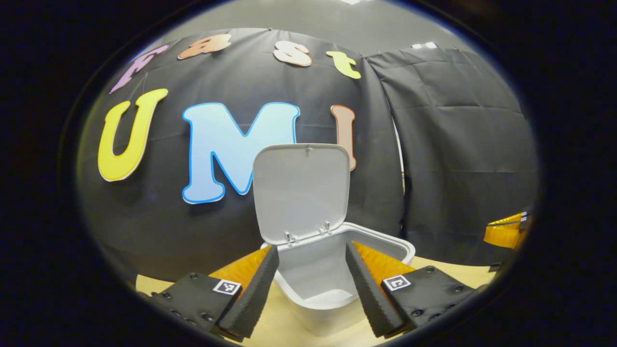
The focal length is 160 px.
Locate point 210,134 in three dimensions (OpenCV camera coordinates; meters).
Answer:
(-0.257, -0.133, 0.330)

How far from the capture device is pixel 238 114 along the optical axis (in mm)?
364

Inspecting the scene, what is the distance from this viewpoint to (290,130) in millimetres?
447

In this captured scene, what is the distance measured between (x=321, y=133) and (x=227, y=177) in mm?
340

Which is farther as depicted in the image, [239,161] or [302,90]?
[302,90]

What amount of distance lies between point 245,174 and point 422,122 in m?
0.68

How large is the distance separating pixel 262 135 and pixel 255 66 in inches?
12.34

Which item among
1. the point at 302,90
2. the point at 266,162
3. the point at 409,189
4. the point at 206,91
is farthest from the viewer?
the point at 409,189

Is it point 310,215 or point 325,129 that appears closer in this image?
point 310,215

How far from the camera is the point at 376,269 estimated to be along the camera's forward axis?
8.3cm

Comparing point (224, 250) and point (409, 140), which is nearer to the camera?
point (224, 250)

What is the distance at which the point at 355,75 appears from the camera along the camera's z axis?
552 millimetres

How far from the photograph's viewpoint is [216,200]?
351 millimetres

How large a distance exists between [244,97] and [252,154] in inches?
8.04

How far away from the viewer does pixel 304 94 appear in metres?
0.46

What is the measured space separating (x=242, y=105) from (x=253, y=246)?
0.46 meters

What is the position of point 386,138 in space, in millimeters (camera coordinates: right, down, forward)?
(335, -196, 575)

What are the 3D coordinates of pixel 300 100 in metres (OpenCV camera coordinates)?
(-0.027, -0.298, 0.452)

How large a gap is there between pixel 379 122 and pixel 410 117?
0.481ft

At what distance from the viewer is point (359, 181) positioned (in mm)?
573

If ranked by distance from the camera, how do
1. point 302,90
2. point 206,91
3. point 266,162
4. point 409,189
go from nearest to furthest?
point 266,162 < point 206,91 < point 302,90 < point 409,189

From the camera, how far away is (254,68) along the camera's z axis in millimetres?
374

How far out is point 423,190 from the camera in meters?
0.50
